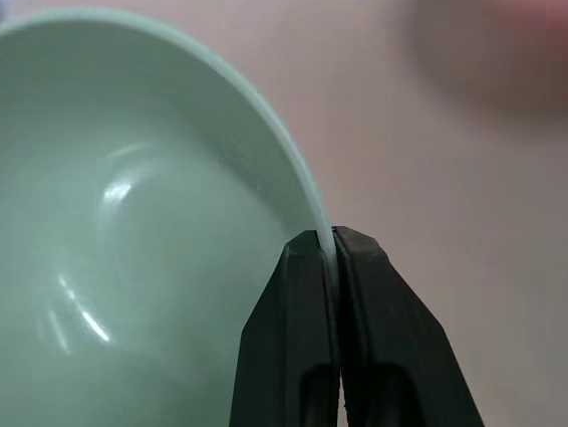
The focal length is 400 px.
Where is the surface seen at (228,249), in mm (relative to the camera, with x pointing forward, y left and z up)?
(119, 17, -11)

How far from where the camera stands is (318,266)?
74mm

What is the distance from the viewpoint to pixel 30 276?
0.14 m

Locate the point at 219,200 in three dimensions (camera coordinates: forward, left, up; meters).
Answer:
(0.119, 0.019, 0.004)

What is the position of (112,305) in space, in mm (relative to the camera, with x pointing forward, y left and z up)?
(137, 59, -32)

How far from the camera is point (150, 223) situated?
130 millimetres

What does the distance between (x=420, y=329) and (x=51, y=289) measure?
5.02 inches

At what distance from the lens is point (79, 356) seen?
13.5 centimetres

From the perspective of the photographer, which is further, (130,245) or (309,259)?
(130,245)

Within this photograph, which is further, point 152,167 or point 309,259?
point 152,167

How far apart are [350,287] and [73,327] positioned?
4.36 inches

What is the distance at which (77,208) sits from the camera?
135mm

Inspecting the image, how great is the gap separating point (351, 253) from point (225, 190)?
0.05 metres

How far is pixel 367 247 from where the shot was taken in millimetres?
78

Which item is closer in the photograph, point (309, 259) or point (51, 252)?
point (309, 259)

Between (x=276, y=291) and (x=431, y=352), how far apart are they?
28 millimetres

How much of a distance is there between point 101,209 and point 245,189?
5.5 centimetres

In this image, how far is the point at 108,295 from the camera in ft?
0.45

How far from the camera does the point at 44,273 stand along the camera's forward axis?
138mm

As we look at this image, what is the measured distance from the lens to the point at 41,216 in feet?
0.45

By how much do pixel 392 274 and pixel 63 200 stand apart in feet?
0.38
